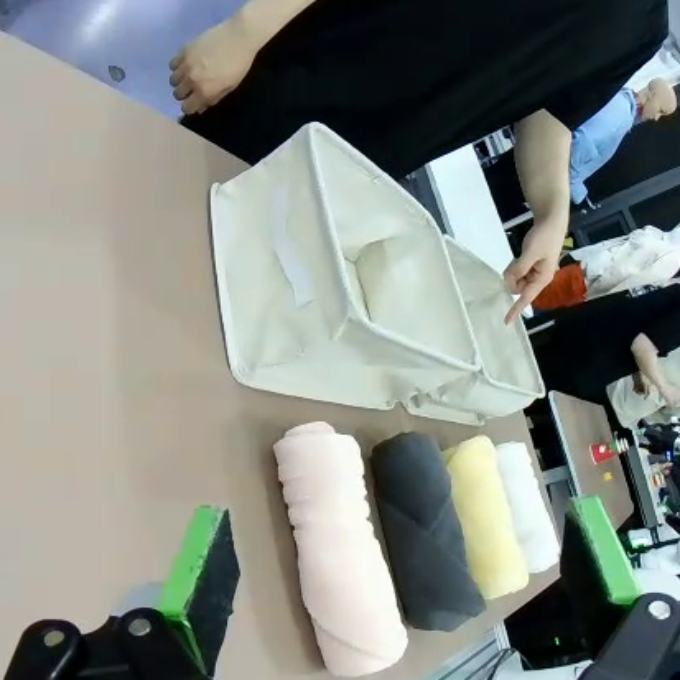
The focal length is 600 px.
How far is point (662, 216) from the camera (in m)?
3.90
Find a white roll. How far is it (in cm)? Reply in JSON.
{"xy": [532, 522], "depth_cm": 84.8}
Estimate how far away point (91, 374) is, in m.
0.38
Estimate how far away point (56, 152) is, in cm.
40.6
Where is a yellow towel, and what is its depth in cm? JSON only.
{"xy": [478, 491], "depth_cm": 74.3}
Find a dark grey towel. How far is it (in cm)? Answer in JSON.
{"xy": [442, 596], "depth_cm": 55.8}
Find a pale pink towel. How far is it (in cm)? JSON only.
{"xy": [346, 580], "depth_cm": 44.8}
